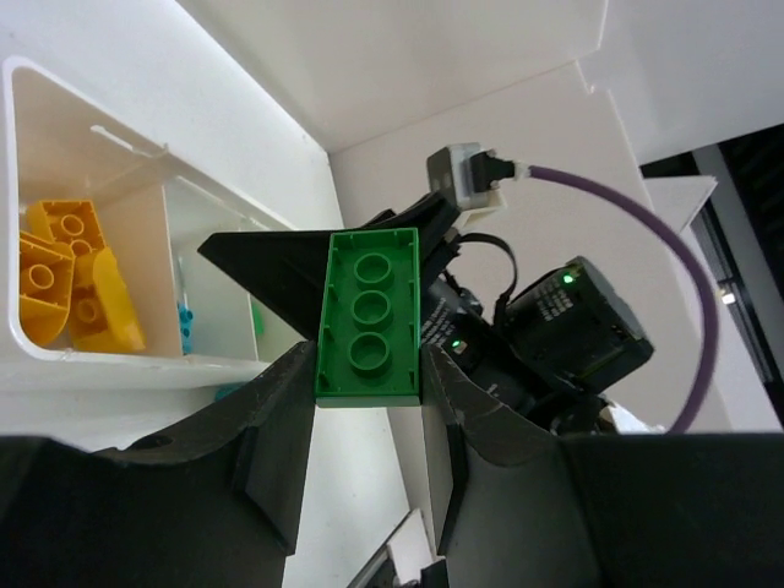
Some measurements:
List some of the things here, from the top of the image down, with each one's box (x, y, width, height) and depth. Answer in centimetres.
- white plastic bin: [0, 58, 298, 333], 31.9 cm
- yellow toy block: [26, 200, 81, 57], 29.7 cm
- yellow toy block: [20, 232, 55, 115], 25.1 cm
- yellow toy block: [69, 246, 77, 107], 28.3 cm
- blue toy block: [178, 301, 16, 53], 36.5 cm

